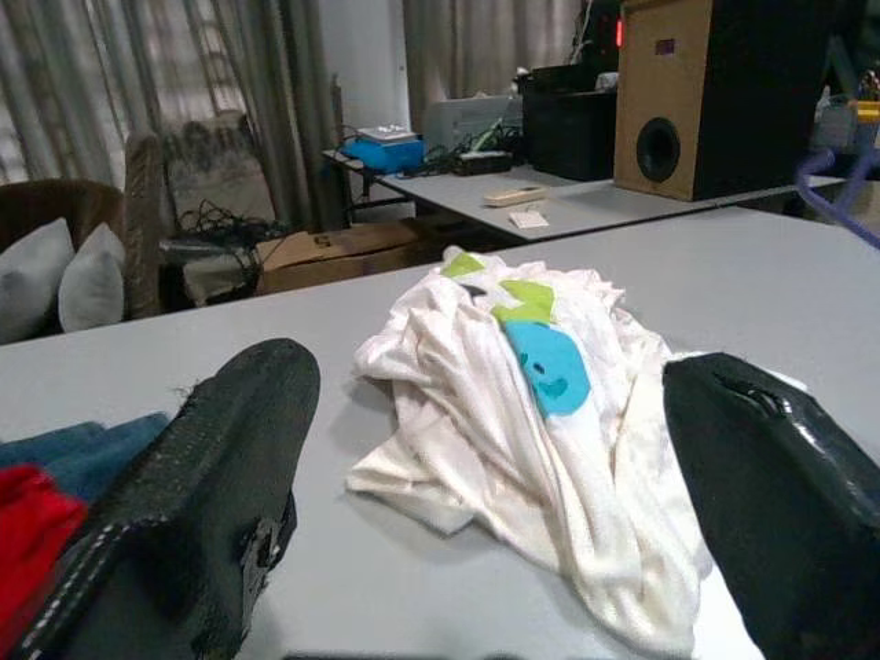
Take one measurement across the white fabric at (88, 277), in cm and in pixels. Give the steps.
True span: about 13.6 cm
Opposite edges: (62, 277), (123, 277)
Apparent span = 123 - 62 = 61 px
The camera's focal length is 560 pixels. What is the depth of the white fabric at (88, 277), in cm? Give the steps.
Distance from the camera = focal length * true span / apparent span = 560 * 13.6 / 61 = 124.9 cm
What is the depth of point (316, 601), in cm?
28.2
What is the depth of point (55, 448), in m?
0.34
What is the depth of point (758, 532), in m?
0.07
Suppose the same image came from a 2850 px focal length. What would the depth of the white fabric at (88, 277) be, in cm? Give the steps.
Distance from the camera = focal length * true span / apparent span = 2850 * 13.6 / 61 = 635.4 cm
